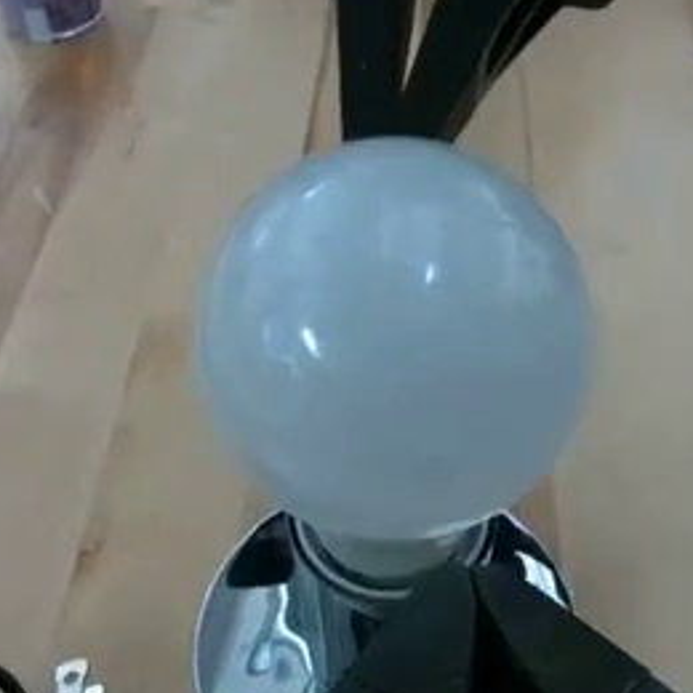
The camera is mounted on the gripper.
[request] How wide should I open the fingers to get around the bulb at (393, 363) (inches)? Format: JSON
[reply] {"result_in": 2.4}
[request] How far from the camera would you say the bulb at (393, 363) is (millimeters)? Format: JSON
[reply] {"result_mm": 119}
